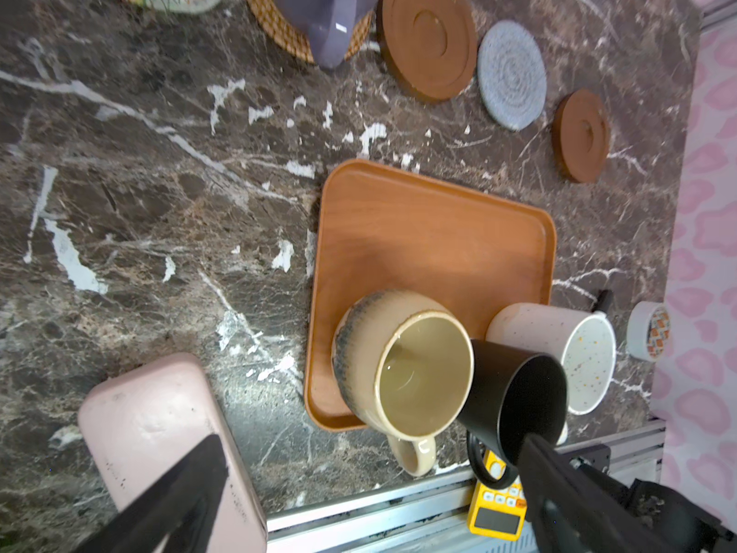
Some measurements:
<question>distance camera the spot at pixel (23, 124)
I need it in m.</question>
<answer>around 0.182 m</answer>
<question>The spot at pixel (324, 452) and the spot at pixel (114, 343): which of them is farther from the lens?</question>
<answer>the spot at pixel (324, 452)</answer>
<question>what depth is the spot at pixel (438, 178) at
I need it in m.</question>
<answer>around 0.318 m</answer>
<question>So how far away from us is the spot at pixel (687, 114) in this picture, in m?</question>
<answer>around 0.553 m</answer>
